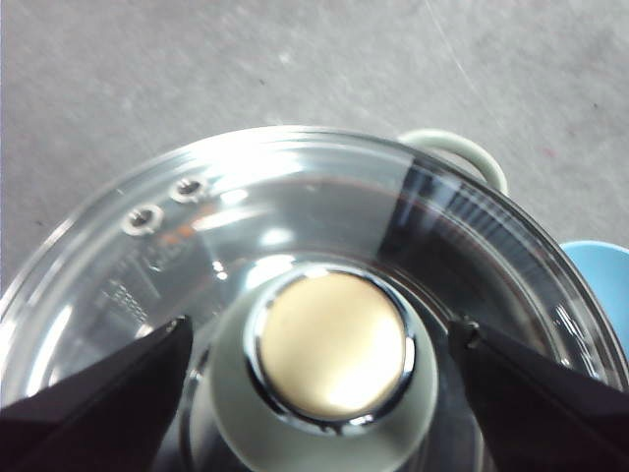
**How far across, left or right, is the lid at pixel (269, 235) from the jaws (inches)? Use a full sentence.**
The horizontal offset in the image from the tool tip to the lid at pixel (269, 235) is 1.1 in to the left.

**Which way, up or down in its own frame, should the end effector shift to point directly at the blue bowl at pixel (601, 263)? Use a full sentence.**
For pointing at the blue bowl at pixel (601, 263), the required vertical shift in the gripper's frame is down.

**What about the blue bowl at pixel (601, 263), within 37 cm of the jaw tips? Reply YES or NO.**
YES.

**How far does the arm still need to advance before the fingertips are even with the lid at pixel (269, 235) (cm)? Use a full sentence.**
Along the tool axis, the lid at pixel (269, 235) sits beyond the tool tip by 11.3 cm.

